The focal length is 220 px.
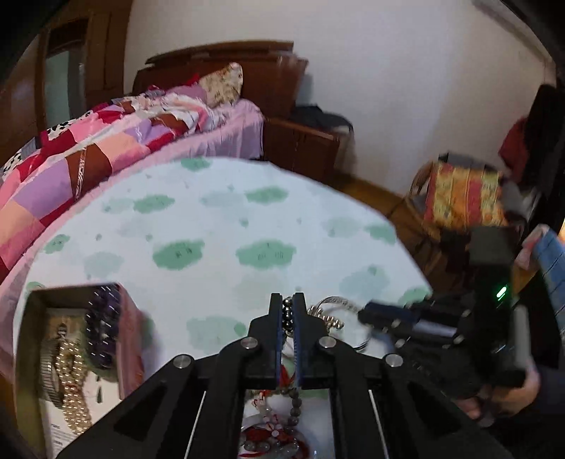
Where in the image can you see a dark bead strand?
(289,315)

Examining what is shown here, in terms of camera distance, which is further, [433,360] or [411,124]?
[411,124]

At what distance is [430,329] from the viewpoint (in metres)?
0.163

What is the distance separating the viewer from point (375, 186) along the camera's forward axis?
1652mm

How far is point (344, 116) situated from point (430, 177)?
85.7 centimetres

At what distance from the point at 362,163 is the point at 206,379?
178.1cm

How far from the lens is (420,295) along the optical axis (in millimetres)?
232

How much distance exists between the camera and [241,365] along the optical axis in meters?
0.069

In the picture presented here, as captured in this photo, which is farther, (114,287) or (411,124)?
(411,124)

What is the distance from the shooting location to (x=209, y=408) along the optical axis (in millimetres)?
48

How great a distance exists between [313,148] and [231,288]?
4.160 feet

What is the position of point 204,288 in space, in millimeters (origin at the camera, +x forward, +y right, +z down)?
(215, -84, 48)

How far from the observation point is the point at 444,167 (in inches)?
32.17

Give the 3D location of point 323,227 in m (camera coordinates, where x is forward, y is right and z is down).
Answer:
(0.306, 0.055, -0.022)

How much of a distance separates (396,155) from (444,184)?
75.1 centimetres

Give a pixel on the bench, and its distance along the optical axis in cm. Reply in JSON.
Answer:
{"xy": [212, 219], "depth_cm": 28.7}

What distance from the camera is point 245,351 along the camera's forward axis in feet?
0.252

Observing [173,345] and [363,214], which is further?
[363,214]

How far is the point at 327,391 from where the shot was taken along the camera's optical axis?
0.511 feet
